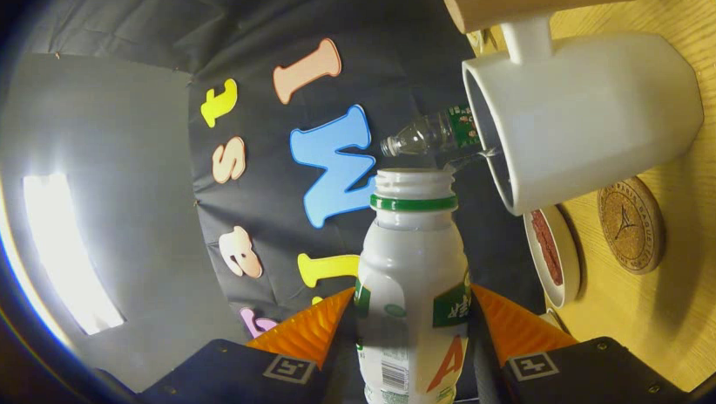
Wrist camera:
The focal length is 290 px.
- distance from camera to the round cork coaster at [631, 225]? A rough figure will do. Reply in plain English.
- That's 10cm.
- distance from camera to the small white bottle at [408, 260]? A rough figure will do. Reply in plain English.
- That's 10cm.
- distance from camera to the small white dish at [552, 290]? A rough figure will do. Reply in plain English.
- That's 26cm.
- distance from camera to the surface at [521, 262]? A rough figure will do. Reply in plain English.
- That's 63cm.
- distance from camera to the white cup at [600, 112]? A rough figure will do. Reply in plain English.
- That's 5cm.
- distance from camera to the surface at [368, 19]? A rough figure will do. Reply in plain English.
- That's 77cm.
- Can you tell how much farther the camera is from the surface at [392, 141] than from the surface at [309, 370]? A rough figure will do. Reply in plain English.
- The gap is 28cm.
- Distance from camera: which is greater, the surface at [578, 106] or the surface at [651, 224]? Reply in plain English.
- Looks like the surface at [651, 224].
